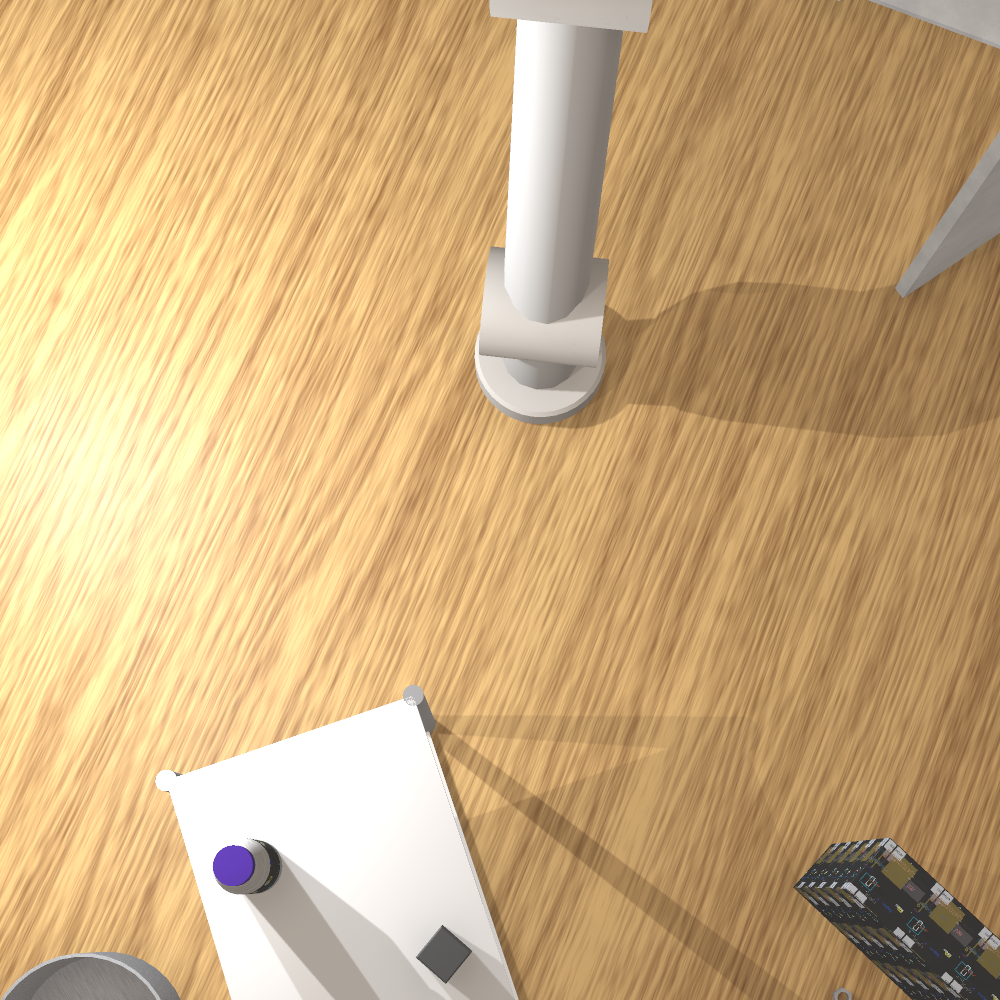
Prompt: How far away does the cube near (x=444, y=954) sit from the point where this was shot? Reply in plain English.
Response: The distance between the lens and the cube near (x=444, y=954) is 1.32 meters.

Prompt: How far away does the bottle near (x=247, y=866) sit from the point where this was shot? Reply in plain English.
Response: The distance between the lens and the bottle near (x=247, y=866) is 1.25 meters.

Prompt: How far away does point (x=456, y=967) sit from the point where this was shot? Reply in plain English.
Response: The distance between the lens and point (x=456, y=967) is 1.32 meters.

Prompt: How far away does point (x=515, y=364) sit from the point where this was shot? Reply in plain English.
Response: The distance between the lens and point (x=515, y=364) is 1.65 meters.

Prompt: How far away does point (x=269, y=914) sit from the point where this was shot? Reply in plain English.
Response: The distance between the lens and point (x=269, y=914) is 1.36 meters.

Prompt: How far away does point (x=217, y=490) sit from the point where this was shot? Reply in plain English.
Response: The distance between the lens and point (x=217, y=490) is 1.71 meters.

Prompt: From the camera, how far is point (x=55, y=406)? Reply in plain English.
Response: Seen from the camera, point (x=55, y=406) lies at a depth of 1.73 meters.

